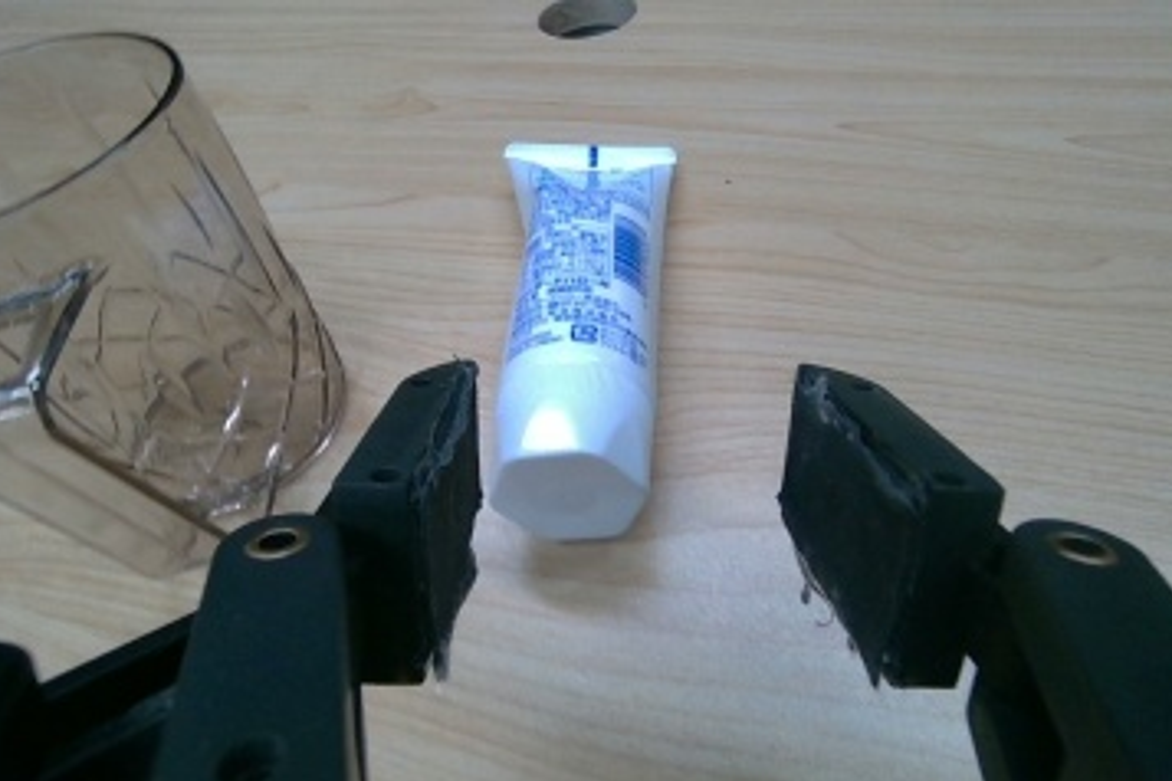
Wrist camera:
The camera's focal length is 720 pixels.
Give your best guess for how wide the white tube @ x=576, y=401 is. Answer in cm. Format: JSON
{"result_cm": 3.6}
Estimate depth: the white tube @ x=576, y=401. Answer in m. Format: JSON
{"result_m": 0.155}
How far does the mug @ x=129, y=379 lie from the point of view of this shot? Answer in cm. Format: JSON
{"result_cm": 15.0}
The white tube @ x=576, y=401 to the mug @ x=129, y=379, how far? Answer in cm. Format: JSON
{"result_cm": 9.5}
